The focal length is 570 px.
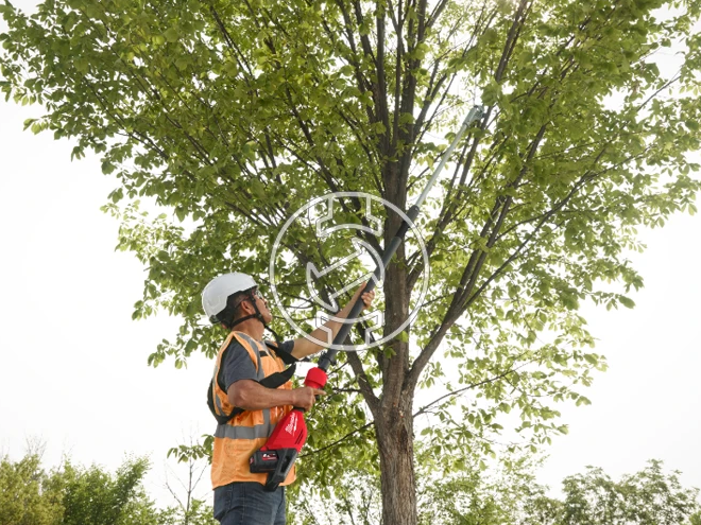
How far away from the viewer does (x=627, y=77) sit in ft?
19.2

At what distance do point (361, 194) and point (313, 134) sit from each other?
865 millimetres

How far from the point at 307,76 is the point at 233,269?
2.43 meters

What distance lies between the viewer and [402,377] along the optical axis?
6501 mm

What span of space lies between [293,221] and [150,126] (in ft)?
6.01

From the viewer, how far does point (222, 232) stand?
266 inches

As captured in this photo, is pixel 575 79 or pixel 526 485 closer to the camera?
pixel 575 79

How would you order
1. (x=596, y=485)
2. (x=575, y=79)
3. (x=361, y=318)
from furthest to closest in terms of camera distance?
(x=596, y=485)
(x=361, y=318)
(x=575, y=79)

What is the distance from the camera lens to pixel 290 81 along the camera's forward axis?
20.2 feet

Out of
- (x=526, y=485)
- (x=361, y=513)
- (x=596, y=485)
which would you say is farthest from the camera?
(x=596, y=485)

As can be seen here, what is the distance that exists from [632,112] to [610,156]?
596 mm

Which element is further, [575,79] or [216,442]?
[575,79]

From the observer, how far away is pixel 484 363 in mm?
8434

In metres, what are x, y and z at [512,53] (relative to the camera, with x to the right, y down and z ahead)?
(1.94, -2.51, 6.92)

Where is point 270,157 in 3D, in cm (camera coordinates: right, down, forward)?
(-93, -122, 668)

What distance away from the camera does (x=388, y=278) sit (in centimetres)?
688

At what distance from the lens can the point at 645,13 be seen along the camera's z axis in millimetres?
5048

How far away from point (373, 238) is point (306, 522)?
20.8 meters

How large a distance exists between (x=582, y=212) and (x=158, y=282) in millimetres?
5124

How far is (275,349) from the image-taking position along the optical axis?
13.5ft

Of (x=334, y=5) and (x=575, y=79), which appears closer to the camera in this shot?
(x=575, y=79)

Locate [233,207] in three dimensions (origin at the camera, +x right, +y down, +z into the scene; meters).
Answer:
(-1.33, -0.62, 6.48)

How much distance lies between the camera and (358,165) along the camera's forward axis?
661 cm
